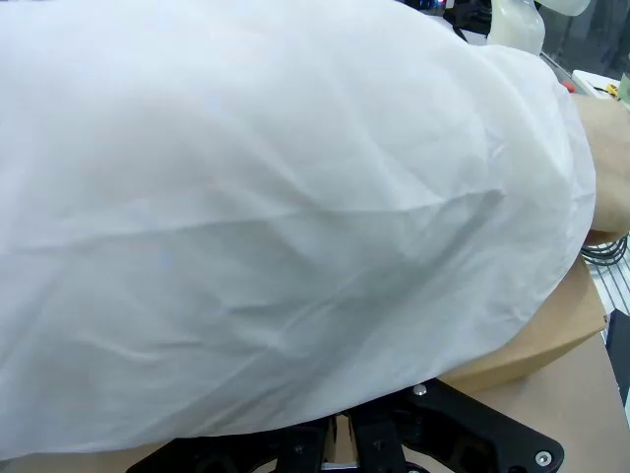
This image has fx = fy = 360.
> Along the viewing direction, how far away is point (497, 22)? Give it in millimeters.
about 520 mm
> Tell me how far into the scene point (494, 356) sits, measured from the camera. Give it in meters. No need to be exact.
about 0.16 m
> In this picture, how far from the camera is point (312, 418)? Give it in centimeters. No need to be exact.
about 8 cm
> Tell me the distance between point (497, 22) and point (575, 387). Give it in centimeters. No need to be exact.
about 62 cm
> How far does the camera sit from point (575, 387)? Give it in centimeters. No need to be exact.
about 23 cm
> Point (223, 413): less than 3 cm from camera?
no
